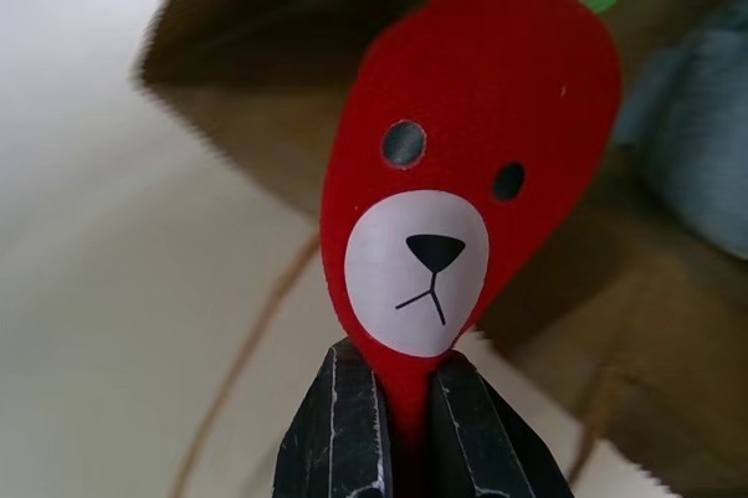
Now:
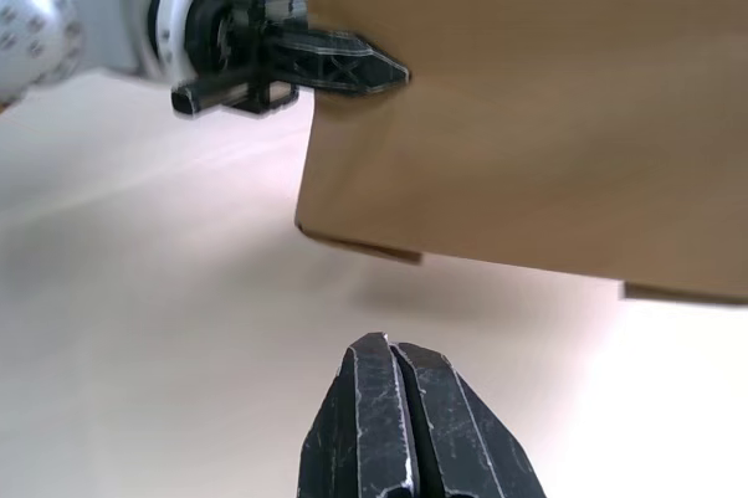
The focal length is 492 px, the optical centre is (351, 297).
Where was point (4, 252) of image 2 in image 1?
out of view
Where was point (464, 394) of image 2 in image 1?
on the gripper
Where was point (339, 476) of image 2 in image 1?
on the gripper
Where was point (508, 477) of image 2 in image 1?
on the gripper
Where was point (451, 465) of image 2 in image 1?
on the gripper
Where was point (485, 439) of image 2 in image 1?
on the gripper
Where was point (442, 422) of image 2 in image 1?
on the gripper
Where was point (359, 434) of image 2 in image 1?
on the gripper
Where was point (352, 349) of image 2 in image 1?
on the gripper
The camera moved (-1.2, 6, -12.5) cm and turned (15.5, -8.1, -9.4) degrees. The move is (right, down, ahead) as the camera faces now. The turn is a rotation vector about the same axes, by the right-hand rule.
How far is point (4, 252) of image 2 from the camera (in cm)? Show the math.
Match in image 1: out of view, so can't triangulate
Estimated depth ≈ 31.4 cm
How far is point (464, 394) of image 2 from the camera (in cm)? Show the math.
Match in image 1: it moves with the camera, so can't triangulate
Estimated depth ≈ 7.4 cm
